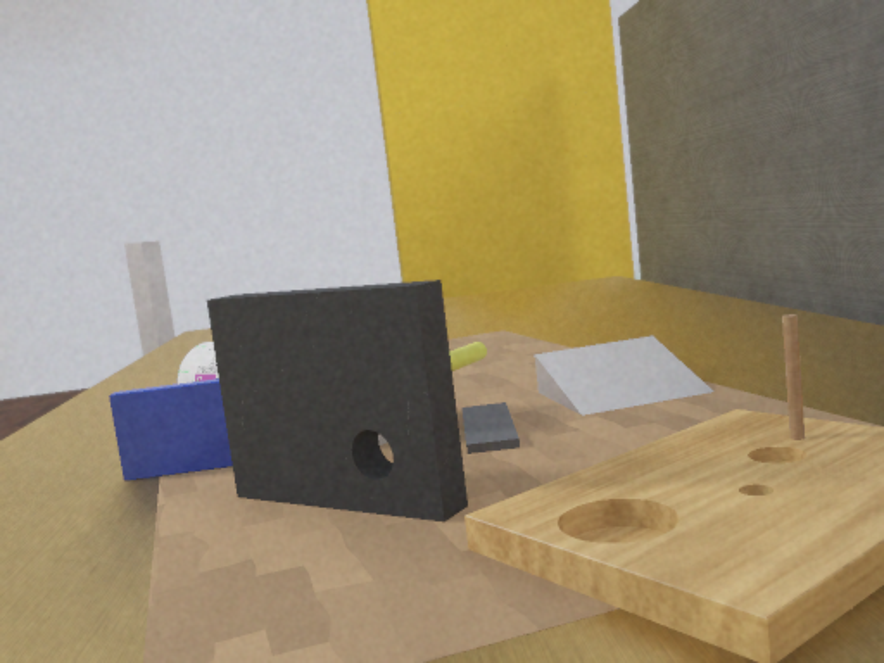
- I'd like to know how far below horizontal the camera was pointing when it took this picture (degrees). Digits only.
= 8
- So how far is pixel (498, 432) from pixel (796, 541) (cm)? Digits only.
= 25
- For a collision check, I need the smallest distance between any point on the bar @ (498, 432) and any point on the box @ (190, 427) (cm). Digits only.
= 14
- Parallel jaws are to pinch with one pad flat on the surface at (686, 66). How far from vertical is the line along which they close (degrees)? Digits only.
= 90
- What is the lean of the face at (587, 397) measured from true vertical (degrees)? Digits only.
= 71
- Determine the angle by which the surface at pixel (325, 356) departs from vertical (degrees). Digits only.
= 0
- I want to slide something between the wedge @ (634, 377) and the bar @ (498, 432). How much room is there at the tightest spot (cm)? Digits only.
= 4
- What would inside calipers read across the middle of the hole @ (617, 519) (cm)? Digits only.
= 5
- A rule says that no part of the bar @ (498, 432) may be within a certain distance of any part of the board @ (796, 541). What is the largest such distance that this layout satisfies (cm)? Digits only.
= 10
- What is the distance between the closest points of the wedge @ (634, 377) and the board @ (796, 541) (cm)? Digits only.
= 10
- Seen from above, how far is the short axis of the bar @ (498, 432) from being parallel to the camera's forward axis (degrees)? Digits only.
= 90
